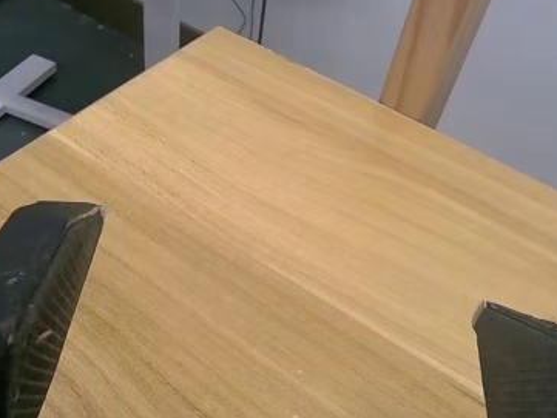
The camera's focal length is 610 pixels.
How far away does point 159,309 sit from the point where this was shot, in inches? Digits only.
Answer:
8.6
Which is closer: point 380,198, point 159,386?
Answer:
point 159,386
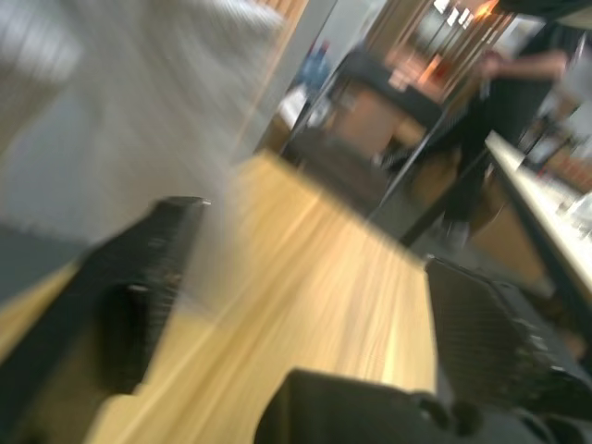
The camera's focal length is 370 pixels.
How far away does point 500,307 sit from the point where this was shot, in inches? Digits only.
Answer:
2.8
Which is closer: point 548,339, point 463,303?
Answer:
point 548,339
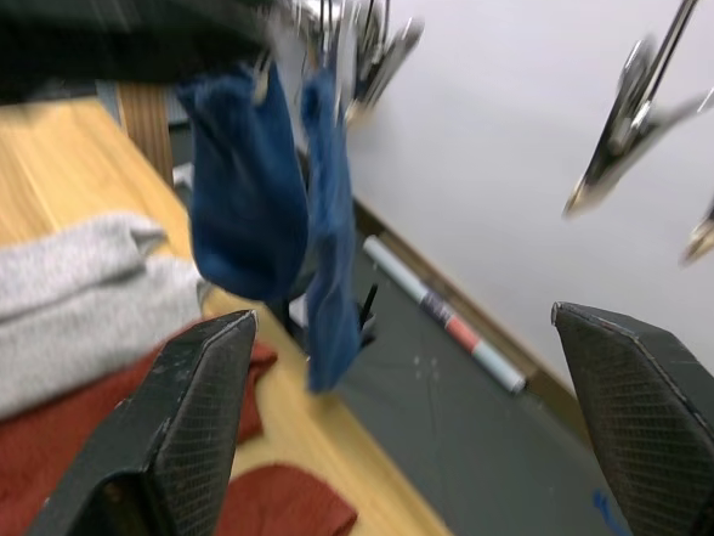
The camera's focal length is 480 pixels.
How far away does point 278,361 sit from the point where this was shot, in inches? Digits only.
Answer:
12.6
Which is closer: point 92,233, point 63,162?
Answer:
point 92,233
